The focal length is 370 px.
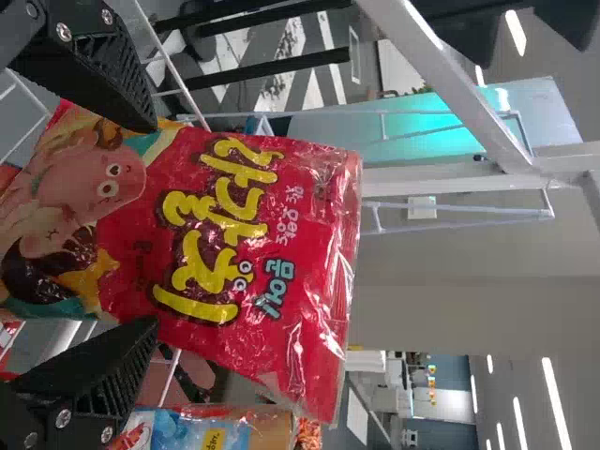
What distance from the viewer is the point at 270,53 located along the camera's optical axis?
10.316ft

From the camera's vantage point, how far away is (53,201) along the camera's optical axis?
0.192 m

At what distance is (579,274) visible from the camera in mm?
1250

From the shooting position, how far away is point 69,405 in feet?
0.327

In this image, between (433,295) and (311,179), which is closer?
(311,179)

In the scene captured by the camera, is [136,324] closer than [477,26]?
Yes

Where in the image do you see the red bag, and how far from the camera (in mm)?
(235, 235), 191 mm

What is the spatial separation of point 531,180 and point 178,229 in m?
0.222

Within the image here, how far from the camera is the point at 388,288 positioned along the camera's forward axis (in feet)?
4.820

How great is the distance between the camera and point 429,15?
4.642ft

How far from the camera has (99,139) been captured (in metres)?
0.208

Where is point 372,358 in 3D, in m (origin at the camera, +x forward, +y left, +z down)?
(2.149, -0.399, 0.794)

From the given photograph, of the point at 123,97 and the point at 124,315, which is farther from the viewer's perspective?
the point at 124,315

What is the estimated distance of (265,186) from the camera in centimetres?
20.4

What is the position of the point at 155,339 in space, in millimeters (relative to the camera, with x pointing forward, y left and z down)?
(152, 61, 48)

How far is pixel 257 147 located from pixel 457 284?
1353mm

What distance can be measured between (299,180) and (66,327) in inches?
7.85

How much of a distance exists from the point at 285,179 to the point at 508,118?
1.662 metres
